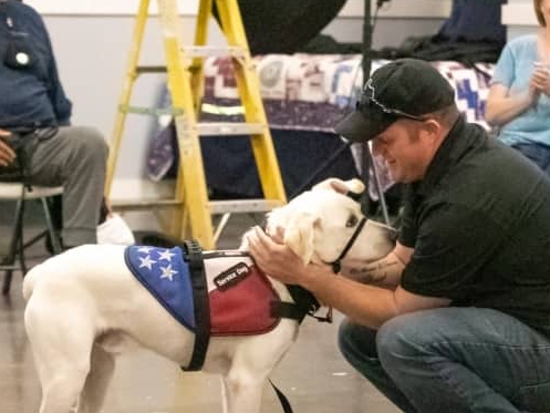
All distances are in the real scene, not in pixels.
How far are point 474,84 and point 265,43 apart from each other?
2.54 meters

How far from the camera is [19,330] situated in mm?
10364

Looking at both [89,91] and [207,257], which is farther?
[89,91]

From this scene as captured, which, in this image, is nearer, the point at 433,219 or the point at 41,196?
the point at 433,219

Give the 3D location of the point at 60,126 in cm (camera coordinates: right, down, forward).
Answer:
(-73, -27, 1158)

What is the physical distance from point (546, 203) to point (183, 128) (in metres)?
5.66

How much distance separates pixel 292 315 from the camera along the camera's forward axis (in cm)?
660

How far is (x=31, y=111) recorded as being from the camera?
11447mm

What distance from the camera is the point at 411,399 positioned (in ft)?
21.7

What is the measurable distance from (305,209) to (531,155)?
4.89 metres

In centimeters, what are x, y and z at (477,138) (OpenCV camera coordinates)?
(40, -13, 663)

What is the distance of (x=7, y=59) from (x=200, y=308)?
16.5 feet

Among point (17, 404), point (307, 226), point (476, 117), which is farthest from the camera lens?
point (476, 117)

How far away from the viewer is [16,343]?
996cm

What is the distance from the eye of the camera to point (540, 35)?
11.5 metres

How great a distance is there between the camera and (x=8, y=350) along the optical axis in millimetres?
9770

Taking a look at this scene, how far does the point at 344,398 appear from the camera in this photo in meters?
8.76

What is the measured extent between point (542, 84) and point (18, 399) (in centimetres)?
311

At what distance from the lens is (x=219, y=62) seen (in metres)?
16.0

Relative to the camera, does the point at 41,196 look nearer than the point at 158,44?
Yes

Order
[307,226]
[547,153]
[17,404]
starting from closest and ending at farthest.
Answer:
[307,226] → [17,404] → [547,153]

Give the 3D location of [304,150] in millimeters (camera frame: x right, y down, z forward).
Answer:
(134, -254, 15194)

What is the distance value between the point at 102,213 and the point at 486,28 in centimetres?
591
